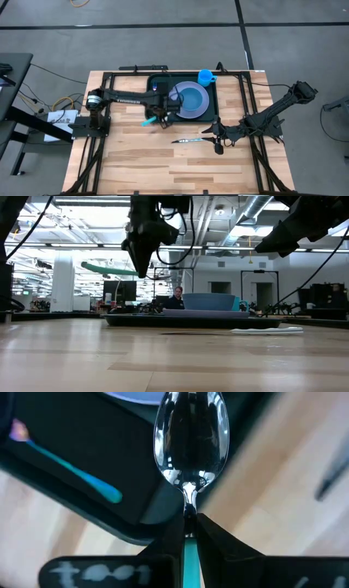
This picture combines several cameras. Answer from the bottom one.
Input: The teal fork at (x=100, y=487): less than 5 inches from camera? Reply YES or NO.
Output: NO
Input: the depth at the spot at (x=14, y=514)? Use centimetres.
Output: 27.6 centimetres
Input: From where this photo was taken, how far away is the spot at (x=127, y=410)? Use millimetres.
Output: 196 millimetres
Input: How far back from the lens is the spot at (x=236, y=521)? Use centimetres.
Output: 22.7 centimetres
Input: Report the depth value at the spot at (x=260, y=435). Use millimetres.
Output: 196 millimetres
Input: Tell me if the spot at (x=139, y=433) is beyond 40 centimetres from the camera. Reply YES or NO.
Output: NO
